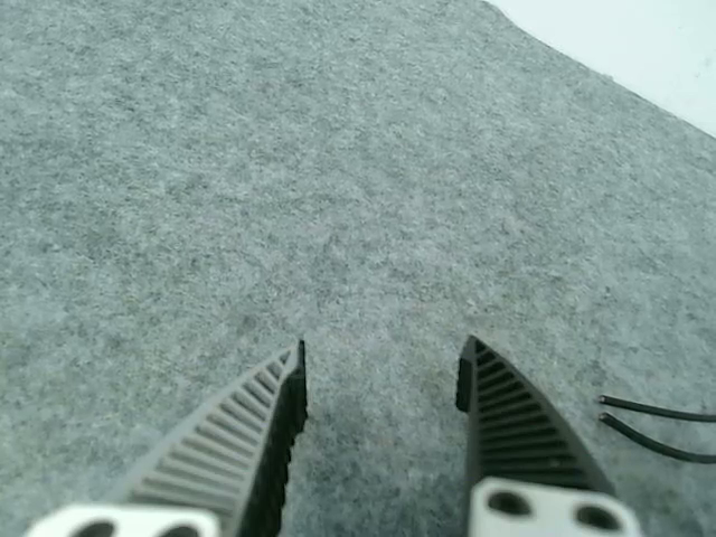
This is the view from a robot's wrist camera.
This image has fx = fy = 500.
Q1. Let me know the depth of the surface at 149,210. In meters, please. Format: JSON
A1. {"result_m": 0.215}

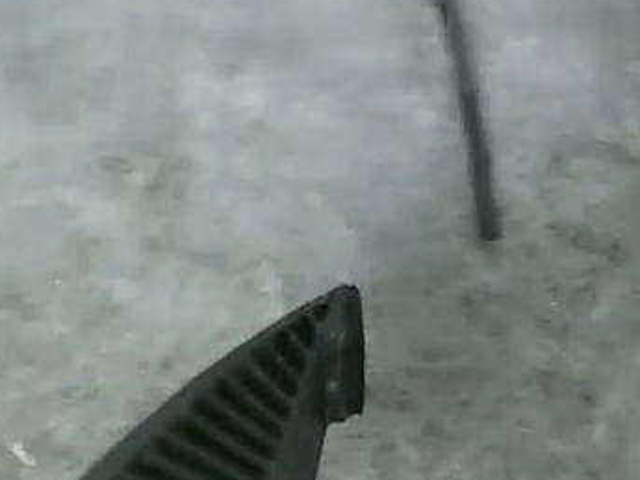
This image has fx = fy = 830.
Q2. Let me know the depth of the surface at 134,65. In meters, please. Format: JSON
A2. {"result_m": 0.158}

